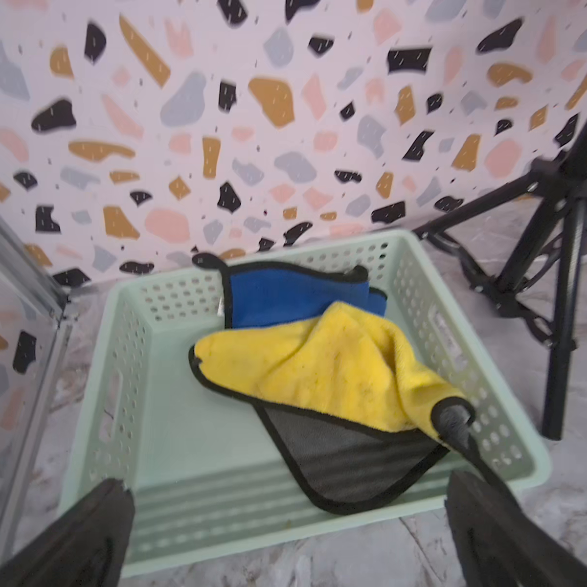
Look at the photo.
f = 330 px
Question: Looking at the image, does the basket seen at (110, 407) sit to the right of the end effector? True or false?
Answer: false

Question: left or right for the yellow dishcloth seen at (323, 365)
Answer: right

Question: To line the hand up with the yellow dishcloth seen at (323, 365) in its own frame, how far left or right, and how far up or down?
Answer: 1.3in right, 4.7in down

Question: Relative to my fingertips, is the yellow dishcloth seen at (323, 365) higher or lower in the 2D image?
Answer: higher

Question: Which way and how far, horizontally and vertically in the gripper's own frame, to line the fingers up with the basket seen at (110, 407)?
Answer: 6.4in left, 4.9in down

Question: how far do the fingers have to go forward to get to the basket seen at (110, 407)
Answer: 6.4in

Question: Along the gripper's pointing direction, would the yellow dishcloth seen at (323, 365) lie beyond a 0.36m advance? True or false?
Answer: false

